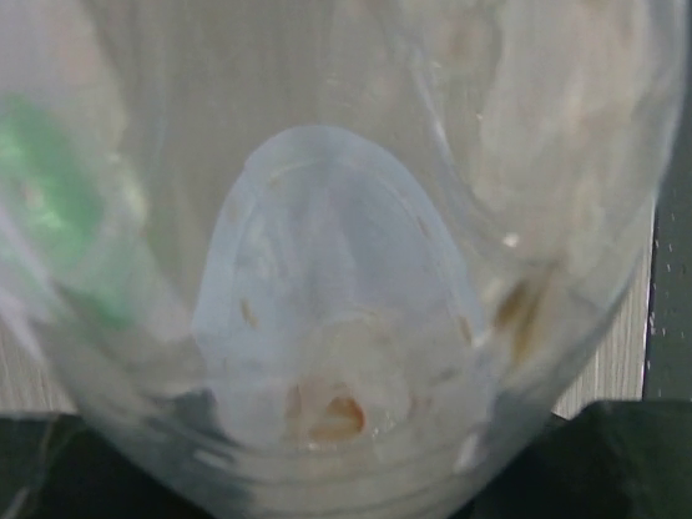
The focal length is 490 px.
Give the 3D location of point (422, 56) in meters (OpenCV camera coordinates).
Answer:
(0.045, -0.119, 0.287)

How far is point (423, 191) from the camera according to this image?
0.284 m

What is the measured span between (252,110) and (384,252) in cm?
11.8

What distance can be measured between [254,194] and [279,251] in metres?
0.039

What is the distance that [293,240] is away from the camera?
27.3 centimetres

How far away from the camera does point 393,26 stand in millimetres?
287

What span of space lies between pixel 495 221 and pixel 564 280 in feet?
0.186

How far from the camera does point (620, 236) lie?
29.0cm

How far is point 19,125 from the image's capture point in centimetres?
30.8

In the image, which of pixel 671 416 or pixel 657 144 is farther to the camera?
pixel 657 144

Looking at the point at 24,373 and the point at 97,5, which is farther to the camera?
the point at 24,373

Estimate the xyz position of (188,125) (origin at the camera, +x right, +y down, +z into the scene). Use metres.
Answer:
(-0.096, -0.082, 0.304)

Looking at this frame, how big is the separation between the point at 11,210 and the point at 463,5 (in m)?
0.284

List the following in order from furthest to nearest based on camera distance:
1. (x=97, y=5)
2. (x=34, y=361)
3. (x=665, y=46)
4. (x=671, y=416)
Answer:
(x=34, y=361), (x=97, y=5), (x=665, y=46), (x=671, y=416)

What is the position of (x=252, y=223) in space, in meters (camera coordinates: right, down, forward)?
(-0.052, -0.020, 0.276)

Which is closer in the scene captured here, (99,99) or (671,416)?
(671,416)

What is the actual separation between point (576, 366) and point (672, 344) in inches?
2.45

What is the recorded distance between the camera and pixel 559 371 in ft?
0.955

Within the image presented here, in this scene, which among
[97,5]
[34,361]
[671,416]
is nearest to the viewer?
[671,416]

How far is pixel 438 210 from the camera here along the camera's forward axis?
0.284 m

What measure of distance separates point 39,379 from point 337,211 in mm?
268

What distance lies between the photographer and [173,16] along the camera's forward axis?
295mm

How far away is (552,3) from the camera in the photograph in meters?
0.280
